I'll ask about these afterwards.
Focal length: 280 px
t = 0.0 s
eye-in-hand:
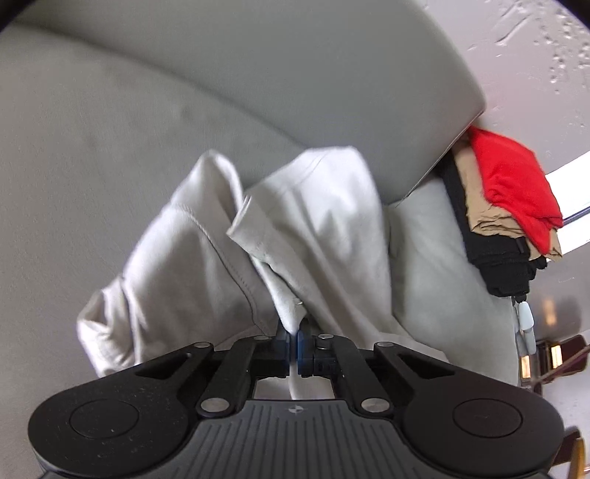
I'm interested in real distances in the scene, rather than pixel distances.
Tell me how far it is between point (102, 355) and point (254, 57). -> 28.4 cm
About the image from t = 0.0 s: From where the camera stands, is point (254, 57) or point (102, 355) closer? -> Point (102, 355)
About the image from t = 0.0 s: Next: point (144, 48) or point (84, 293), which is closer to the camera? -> Point (84, 293)
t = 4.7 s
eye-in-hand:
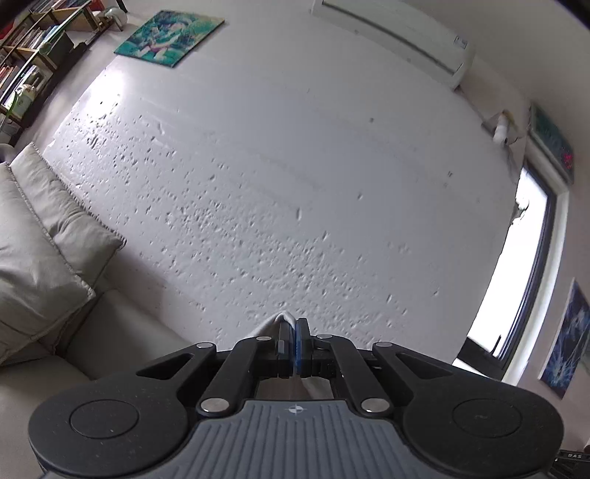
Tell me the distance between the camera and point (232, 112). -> 89.0 cm
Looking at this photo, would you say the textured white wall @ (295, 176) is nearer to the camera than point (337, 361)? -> Nope
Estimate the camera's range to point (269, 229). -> 86.7 cm
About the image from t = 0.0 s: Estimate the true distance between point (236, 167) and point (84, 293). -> 14.8 cm
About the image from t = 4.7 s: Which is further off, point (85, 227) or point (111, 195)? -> Point (111, 195)
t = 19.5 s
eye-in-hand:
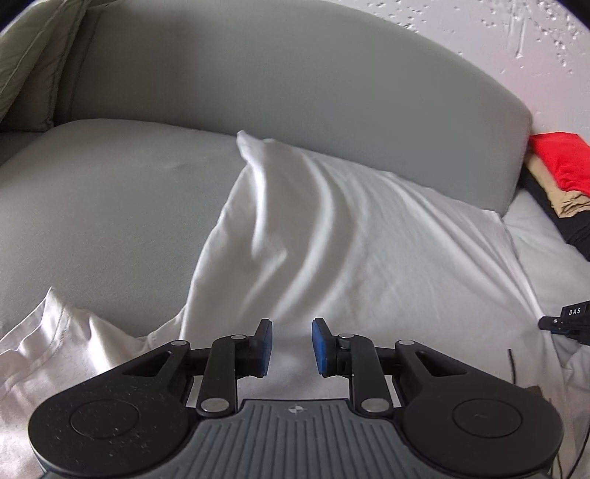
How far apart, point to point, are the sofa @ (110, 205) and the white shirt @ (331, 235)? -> 20.1 cm
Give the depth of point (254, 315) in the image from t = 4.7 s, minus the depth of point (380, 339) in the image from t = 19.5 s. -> 66.7 cm
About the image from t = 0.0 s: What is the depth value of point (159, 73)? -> 19.2 cm
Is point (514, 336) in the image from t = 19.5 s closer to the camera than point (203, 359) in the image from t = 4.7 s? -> Nope
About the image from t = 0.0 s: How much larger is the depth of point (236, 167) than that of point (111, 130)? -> 6.2 cm
